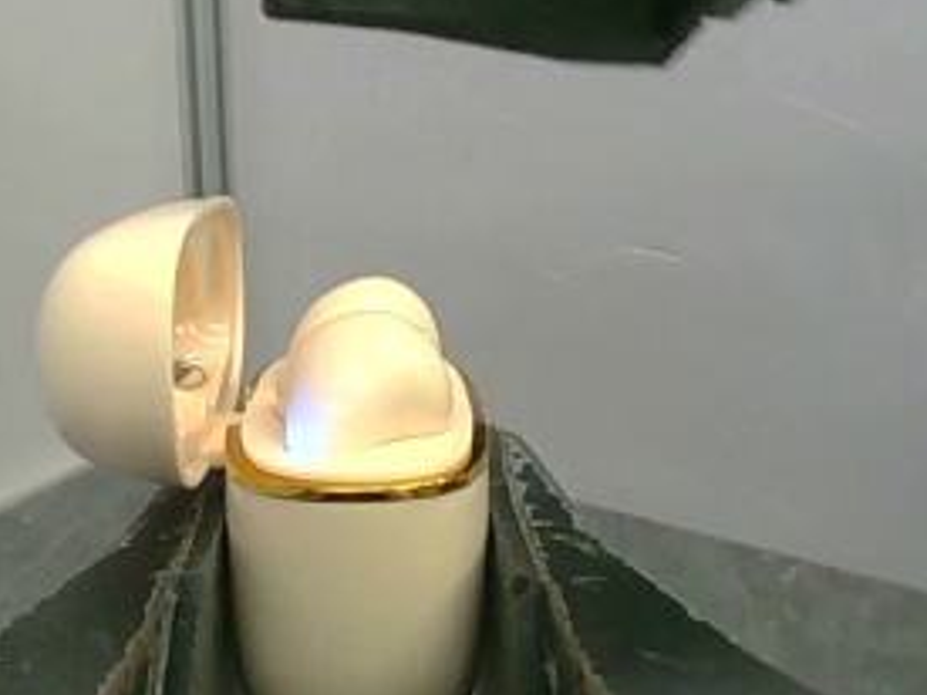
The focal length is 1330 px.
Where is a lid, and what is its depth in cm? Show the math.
Pixel: (143, 305)
Edge pixels: (141, 210), (141, 477)
Span in the image = 477 - 210 = 267 px
Real span ≈ 2.2 cm
Depth = focal length * real span / span in the image = 1330 * 2.2 / 267 = 11.0 cm
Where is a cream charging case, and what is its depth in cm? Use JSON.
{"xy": [352, 450], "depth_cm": 10.6}
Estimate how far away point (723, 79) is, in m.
0.803
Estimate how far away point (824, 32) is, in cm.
76.3
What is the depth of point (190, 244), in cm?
11.8
